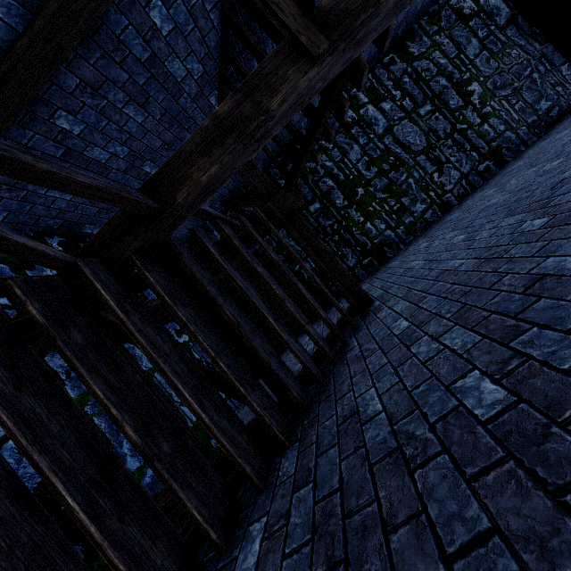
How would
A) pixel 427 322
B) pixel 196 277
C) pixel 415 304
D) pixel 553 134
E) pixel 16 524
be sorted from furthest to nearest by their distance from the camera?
pixel 553 134, pixel 415 304, pixel 196 277, pixel 427 322, pixel 16 524

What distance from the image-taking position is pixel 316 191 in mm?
7492

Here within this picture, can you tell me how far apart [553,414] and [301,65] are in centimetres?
245

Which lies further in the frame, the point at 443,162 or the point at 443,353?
the point at 443,162

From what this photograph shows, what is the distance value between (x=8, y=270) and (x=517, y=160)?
904 cm

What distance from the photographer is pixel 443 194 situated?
7.07m

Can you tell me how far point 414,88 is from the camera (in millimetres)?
6992

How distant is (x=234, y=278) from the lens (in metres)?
2.98

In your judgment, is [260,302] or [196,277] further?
[260,302]

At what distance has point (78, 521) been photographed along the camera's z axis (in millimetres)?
1450

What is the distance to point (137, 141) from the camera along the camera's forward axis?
4062 mm

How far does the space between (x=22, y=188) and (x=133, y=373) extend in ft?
10.1

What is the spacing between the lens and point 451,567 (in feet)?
2.84

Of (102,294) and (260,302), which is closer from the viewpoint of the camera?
(102,294)

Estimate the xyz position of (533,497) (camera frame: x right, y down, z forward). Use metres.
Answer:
(0.75, 0.64, 0.87)

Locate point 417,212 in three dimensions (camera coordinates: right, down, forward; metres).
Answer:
(3.34, -1.83, 7.19)

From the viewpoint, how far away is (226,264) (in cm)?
303

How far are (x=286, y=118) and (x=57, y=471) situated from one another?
2753mm

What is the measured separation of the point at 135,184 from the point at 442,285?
15.7ft

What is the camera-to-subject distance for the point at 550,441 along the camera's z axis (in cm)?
96

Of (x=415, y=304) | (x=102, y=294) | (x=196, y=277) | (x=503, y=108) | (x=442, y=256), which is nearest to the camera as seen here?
(x=102, y=294)

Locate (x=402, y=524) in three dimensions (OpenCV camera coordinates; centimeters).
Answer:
(45, 91, 109)

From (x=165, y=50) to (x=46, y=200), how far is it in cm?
245
